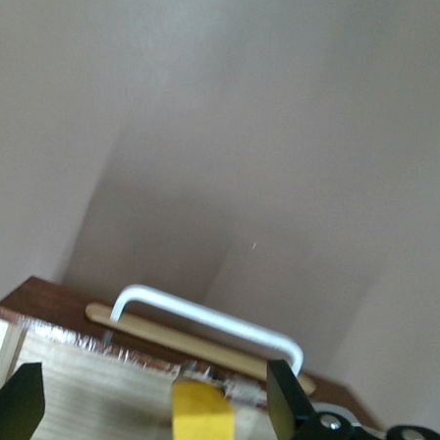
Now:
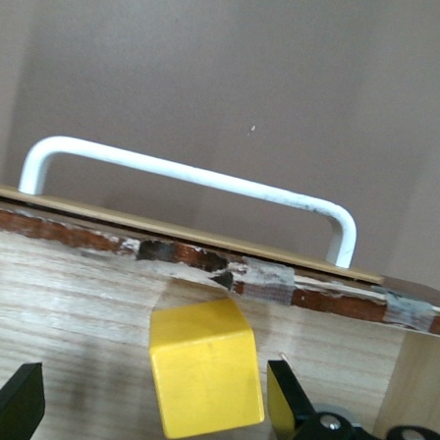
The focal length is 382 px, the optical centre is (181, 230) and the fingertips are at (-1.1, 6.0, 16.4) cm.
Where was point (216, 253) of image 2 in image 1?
[220, 372]
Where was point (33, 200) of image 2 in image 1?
[117, 326]
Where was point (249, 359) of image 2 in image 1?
[228, 430]
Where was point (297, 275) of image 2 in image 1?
[260, 392]
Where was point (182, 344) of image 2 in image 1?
[192, 416]
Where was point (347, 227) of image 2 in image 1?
[295, 359]
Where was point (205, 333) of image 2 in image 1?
[205, 411]
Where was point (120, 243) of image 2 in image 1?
[170, 369]
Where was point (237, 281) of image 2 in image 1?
[228, 394]
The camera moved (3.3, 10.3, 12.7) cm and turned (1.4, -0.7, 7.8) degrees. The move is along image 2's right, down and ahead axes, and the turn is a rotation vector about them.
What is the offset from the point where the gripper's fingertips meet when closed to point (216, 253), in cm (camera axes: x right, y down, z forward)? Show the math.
Same point in image 1: (220, 372)
Lens distortion: small
Without the rotation = (220, 372) rotated by (-1.4, 0.7, -7.8) degrees = (245, 376)
Parallax in y = 376 - 253 = 123 px
Pixels from centre = 376 - 230 = 146 px
Depth = (focal length · move down - pixels from centre · move ahead) / parallax = (382 · 10.3 - 146 · 12.7) / 123 = (3934.6 - 1854.2) / 123 = 2080.4 / 123 = 16.9 cm
Right of the camera = (x - centre x) · depth / focal length = (216 - 181) · 16.9 / 382 = 1.5 cm
Down from the camera = (y - centre y) · depth / focal length = (253 - 230) · 16.9 / 382 = 1.0 cm
Offset = (right, down, depth) - fingertips = (1.5, 1.0, 16.9) - (-1.1, 6.0, 16.4) = (2.6, -5.0, 0.5) cm
Between the fingers? no
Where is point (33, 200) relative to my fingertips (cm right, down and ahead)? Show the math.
Same point in image 1: (117, 326)
Lens distortion: small
Without the rotation = (117, 326) rotated by (-1.4, 0.7, -7.8) degrees = (136, 343)
Parallax in y = 343 - 200 = 143 px
Pixels from centre = 343 - 230 = 113 px
Depth = (focal length · move down - pixels from centre · move ahead) / parallax = (382 · 10.3 - 113 · 12.7) / 143 = (3934.6 - 1435.1) / 143 = 2499.5 / 143 = 17.5 cm
Right of the camera = (x - centre x) · depth / focal length = (33 - 181) · 17.5 / 382 = -6.8 cm
Down from the camera = (y - centre y) · depth / focal length = (200 - 230) · 17.5 / 382 = -1.4 cm
Offset = (right, down, depth) - fingertips = (-6.8, -1.4, 17.5) - (-1.1, 6.0, 16.4) = (-5.7, -7.4, 1.1) cm
Between the fingers? no
